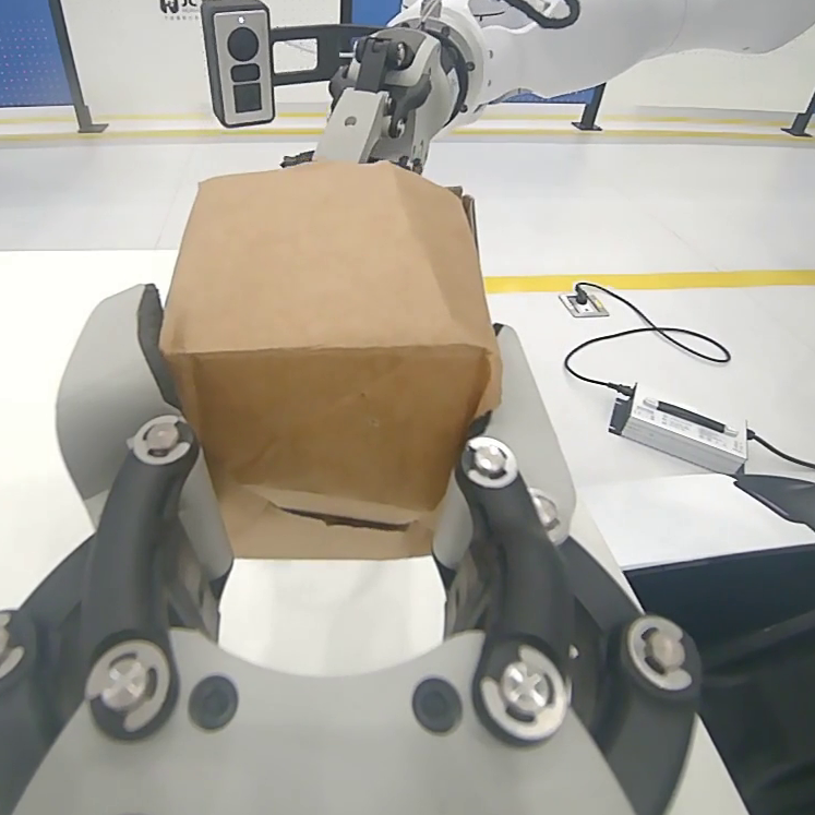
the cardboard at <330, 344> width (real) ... 62 millimetres.
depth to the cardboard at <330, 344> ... 97 millimetres.
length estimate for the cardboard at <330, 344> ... 99 millimetres.
